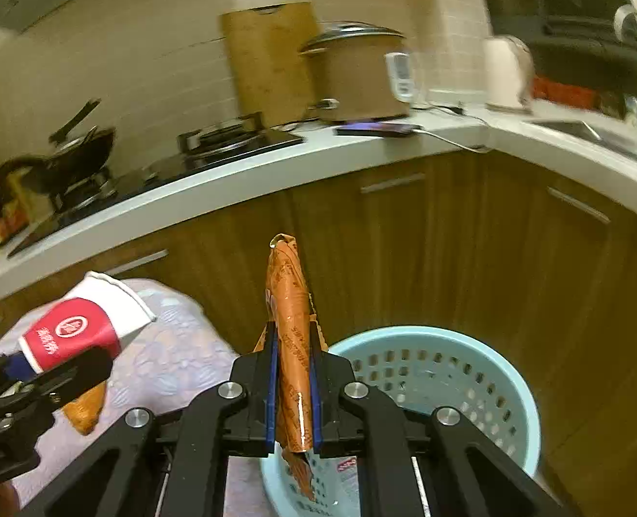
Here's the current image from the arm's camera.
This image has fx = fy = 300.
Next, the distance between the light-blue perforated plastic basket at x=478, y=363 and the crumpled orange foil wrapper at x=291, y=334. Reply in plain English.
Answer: About 28.3 centimeters, straight-line.
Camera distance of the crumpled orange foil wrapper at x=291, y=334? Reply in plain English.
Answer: Close to 10.4 centimeters.
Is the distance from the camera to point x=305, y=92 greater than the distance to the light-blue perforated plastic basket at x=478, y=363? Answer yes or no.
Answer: Yes.
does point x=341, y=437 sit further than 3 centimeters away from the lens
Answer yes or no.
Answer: Yes.
